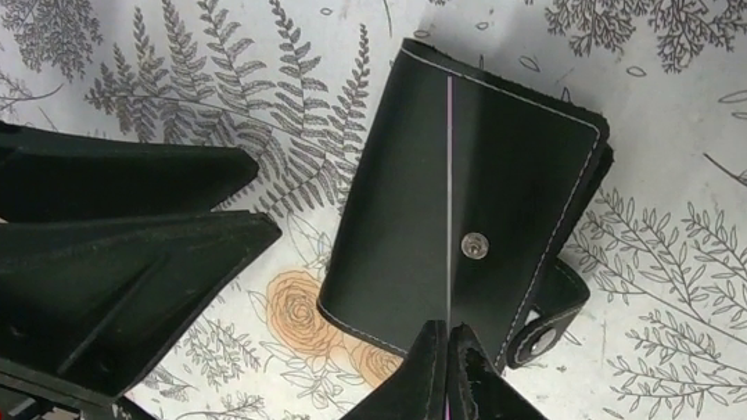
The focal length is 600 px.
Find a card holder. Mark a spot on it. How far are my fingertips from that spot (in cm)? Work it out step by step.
Where the fingertips would meet: pixel (450, 338), depth ≈ 14.9 cm
Card holder: pixel (445, 250), depth ≈ 20.0 cm
Ahead = object depth - fingertip depth = 20.0 - 14.9 = 5.1 cm
Right of the fingertips ≈ -0.2 cm
Down from the fingertips ≈ -2.3 cm
Distance = √(ahead² + right² + down²) = √(5.1² + (-0.2)² + (-2.3)²) = 5.6 cm
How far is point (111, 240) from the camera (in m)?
0.175
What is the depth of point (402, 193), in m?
0.198
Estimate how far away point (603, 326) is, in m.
0.207
